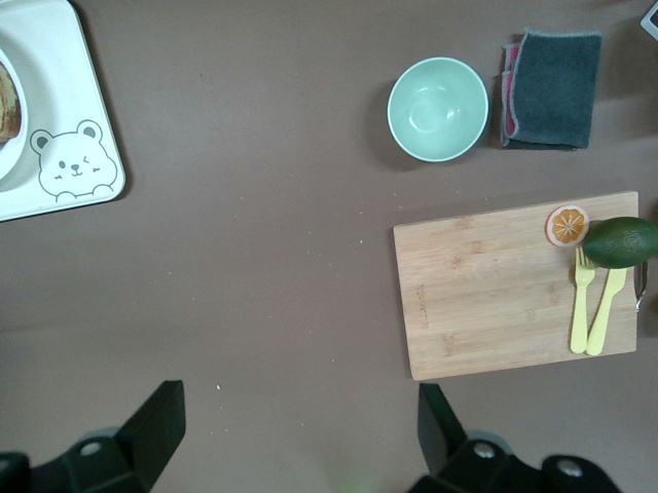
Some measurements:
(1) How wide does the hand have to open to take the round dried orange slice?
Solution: 0.056 meters
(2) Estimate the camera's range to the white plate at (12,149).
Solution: 0.548 meters
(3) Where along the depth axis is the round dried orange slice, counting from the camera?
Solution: 0.532 meters
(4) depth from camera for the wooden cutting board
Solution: 0.560 meters
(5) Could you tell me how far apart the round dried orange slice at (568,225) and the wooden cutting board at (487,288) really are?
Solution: 0.134 meters
